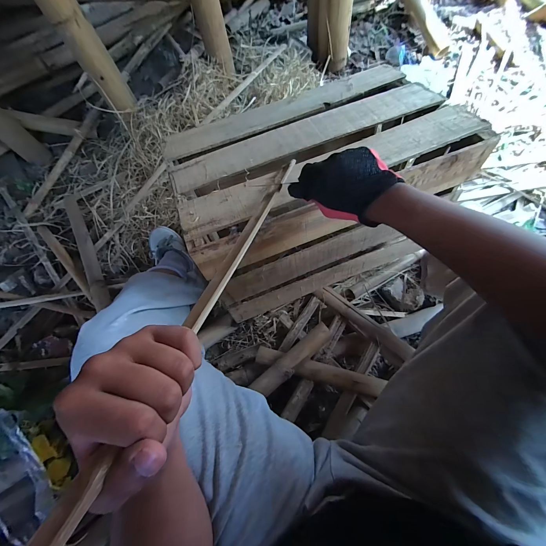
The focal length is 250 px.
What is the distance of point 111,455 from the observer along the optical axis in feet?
0.469

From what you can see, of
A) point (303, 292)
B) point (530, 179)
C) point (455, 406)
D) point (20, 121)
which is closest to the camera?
point (455, 406)

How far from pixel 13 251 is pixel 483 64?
213.4 centimetres

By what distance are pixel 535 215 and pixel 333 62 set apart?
1.021 meters

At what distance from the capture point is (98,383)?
0.499 feet

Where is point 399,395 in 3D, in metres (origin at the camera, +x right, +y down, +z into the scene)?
(0.189, 0.183, 0.378)

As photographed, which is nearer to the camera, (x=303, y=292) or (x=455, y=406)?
(x=455, y=406)

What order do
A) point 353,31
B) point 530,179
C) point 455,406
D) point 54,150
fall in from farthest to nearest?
point 353,31 → point 54,150 → point 530,179 → point 455,406

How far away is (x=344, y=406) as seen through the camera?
0.592 metres

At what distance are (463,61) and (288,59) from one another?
33.06 inches

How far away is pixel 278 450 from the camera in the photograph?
0.362 m

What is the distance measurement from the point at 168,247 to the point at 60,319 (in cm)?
43.0

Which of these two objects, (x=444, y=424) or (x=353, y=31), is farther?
(x=353, y=31)

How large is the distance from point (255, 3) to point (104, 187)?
1.378m

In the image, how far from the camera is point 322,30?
1.118 metres

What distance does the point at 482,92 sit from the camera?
3.652 feet

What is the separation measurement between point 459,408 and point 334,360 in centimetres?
34.2

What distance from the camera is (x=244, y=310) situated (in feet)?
2.135

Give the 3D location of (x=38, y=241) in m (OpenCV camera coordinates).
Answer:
(-0.849, -0.114, 0.916)

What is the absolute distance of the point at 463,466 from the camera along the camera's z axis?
0.299 m

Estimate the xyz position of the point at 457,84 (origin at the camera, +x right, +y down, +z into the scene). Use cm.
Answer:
(82.5, -83.9, 113.1)

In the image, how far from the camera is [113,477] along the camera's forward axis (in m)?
0.138

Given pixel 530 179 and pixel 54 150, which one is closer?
pixel 530 179
